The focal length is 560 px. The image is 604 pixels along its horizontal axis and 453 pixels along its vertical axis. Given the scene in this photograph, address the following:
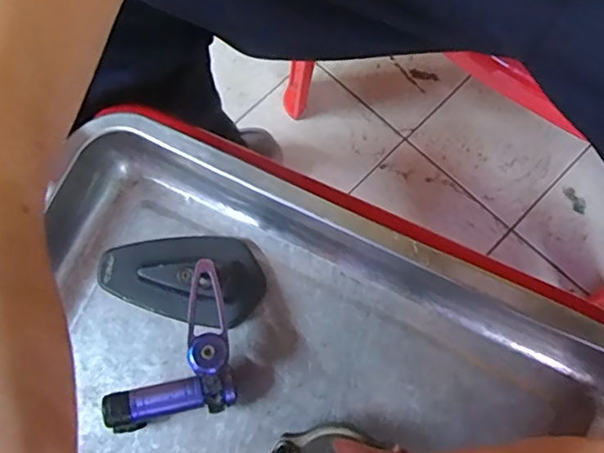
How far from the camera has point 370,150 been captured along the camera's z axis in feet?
2.75

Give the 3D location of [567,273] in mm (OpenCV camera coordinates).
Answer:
(365, 65, 774)

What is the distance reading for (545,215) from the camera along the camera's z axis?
80.4cm

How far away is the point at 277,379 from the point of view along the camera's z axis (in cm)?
35.8

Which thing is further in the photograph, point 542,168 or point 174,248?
point 542,168

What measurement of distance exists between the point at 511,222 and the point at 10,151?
2.509 ft

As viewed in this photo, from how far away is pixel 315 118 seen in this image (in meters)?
0.86

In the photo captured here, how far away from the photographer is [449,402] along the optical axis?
345mm

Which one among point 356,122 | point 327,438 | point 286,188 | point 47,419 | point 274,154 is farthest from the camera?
point 356,122

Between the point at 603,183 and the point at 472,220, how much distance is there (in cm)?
19.9

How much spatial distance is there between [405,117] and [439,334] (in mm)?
555

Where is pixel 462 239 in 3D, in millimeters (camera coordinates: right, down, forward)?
(227, 19, 795)

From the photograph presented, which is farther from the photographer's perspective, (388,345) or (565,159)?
(565,159)

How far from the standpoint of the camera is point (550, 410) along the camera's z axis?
13.31 inches

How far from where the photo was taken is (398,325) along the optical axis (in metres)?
0.36

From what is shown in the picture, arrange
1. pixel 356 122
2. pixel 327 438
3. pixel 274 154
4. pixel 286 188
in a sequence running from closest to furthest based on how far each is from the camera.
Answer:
1. pixel 327 438
2. pixel 286 188
3. pixel 274 154
4. pixel 356 122

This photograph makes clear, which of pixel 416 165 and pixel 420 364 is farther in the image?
pixel 416 165

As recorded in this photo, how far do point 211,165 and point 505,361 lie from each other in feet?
0.72

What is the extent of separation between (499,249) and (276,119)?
0.38 m

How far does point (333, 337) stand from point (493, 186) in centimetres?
53.9

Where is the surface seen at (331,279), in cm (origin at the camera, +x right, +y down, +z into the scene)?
(1.9, 3.4, 36.8)

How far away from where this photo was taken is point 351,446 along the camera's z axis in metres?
0.25

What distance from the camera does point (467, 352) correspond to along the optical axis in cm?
35.2
